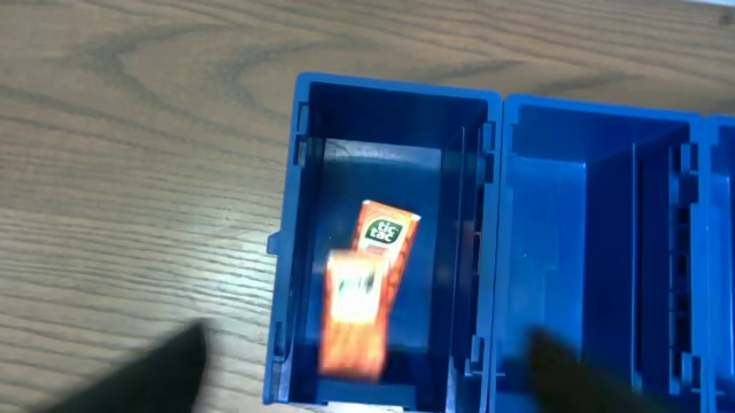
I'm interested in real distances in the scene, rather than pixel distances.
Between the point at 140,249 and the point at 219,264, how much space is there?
5.4 centimetres

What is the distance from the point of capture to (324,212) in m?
0.249

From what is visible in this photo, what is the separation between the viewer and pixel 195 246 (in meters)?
0.250

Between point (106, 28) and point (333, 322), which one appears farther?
point (106, 28)

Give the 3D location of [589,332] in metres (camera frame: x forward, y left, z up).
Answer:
(0.239, -0.149, -0.081)

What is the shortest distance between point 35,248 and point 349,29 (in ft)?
0.863

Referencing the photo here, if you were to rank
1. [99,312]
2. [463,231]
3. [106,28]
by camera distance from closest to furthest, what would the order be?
[463,231] < [99,312] < [106,28]

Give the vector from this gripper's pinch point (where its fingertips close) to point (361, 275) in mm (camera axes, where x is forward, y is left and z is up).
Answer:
(109, -1, -2)

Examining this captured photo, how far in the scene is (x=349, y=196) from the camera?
25.1 cm

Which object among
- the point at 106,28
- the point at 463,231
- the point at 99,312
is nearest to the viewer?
the point at 463,231

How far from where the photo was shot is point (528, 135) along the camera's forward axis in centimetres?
21.8

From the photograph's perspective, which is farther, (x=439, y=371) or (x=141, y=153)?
(x=141, y=153)

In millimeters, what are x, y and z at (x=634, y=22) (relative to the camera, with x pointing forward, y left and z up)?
(278, -207, 140)

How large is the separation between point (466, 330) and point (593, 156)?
14.7cm

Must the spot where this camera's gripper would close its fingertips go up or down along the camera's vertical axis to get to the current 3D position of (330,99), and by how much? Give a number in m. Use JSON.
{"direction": "up", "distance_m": 0.092}

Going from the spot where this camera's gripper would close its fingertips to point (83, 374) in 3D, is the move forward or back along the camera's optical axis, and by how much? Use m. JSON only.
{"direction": "back", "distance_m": 0.028}

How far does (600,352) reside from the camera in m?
0.230

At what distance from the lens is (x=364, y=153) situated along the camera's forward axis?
254mm

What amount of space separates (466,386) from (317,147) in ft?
0.483

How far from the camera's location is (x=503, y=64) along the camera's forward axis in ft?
0.886

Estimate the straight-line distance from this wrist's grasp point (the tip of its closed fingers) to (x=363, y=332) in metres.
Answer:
0.113

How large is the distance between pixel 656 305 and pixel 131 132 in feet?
1.106

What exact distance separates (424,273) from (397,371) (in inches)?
2.49

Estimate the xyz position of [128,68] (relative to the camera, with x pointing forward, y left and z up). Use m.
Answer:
(0.262, 0.164, 0.099)

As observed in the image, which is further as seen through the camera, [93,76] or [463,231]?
[93,76]

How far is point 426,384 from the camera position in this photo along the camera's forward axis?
0.219m

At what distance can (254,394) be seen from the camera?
0.787 feet
